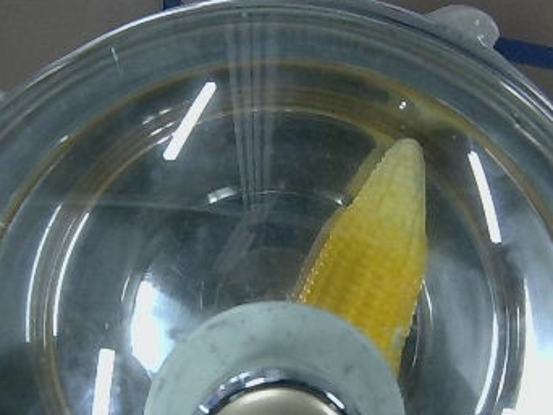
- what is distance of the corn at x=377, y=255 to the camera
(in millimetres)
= 271
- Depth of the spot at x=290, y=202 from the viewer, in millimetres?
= 301
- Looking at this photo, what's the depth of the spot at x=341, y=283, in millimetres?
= 272
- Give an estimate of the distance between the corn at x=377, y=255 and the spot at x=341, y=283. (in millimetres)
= 16
